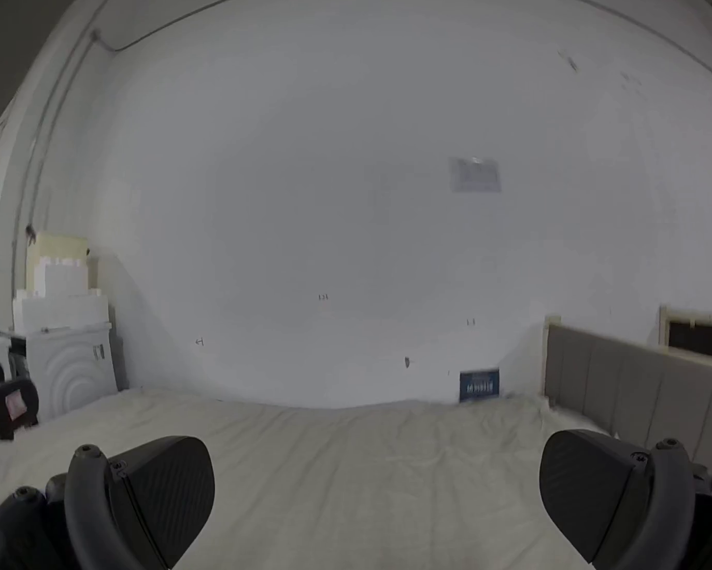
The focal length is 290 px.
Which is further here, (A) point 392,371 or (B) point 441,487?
(A) point 392,371

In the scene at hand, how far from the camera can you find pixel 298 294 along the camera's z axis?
4.050 ft

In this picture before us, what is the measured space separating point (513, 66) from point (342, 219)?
4.051 feet

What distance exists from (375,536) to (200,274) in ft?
4.19

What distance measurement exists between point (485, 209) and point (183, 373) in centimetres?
164.0

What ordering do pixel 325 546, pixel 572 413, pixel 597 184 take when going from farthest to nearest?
1. pixel 597 184
2. pixel 572 413
3. pixel 325 546

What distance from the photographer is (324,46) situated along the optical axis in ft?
4.08

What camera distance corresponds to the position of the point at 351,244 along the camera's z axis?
121.0 cm

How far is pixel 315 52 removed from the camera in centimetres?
124.8

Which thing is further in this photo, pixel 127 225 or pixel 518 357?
pixel 127 225

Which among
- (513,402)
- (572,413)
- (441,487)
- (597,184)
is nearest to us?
(441,487)

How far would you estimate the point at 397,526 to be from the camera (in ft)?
1.51

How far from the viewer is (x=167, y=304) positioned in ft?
4.35

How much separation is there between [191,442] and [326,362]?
3.849ft

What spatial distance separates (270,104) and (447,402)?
163.5 cm

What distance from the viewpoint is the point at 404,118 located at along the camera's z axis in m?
1.19

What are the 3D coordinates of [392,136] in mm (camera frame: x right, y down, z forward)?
(152, -656, 1192)

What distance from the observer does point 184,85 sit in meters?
1.35

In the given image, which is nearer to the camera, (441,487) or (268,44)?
(441,487)

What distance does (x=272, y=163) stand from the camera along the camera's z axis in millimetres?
1259

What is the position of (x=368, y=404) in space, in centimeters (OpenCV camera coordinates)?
(4.8, 50.9, 118.7)

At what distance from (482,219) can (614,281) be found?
2.490 feet

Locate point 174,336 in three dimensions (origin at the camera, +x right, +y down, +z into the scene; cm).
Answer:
(-93.0, 25.7, 131.8)
